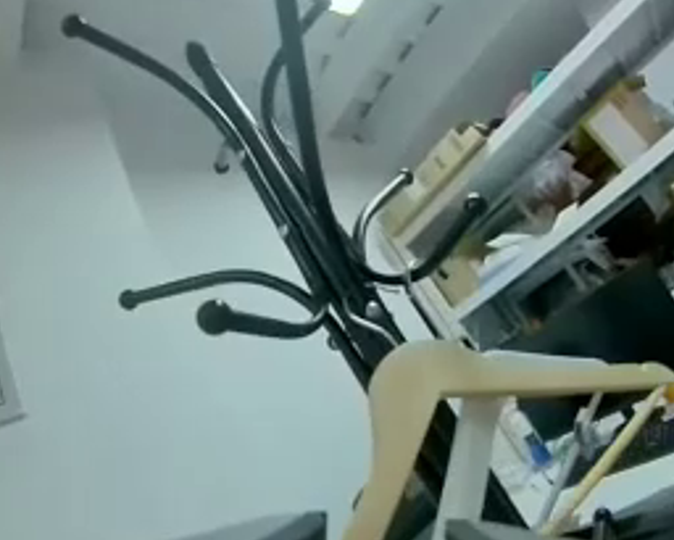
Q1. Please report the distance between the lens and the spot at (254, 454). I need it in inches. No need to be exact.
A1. Approximately 33 in.

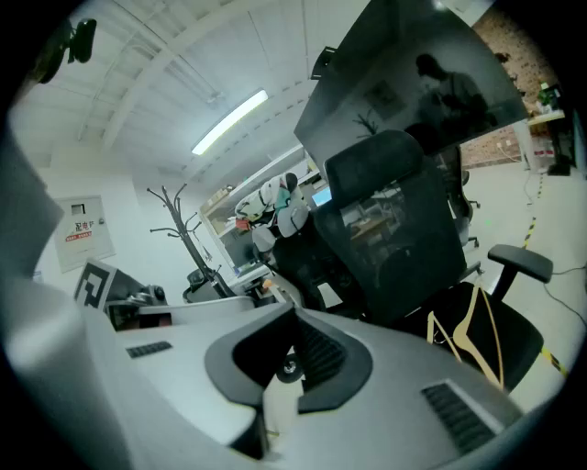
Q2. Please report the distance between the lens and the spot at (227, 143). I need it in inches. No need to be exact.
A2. Approximately 88 in.

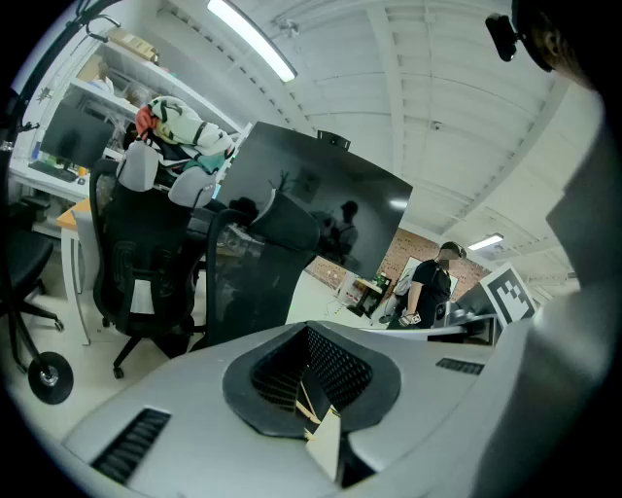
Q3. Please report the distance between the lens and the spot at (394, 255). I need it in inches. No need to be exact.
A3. Approximately 148 in.

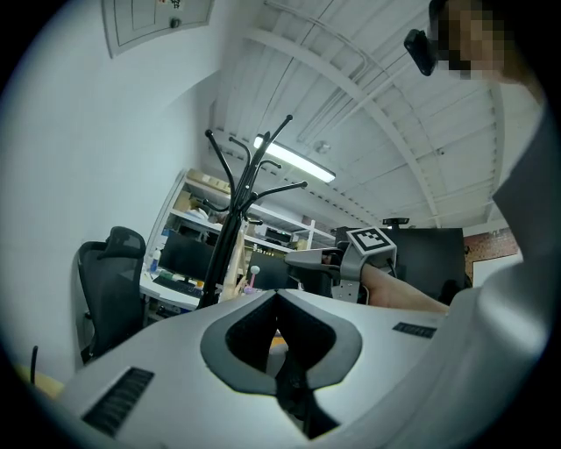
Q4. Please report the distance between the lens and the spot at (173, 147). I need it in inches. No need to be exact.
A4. Approximately 42 in.

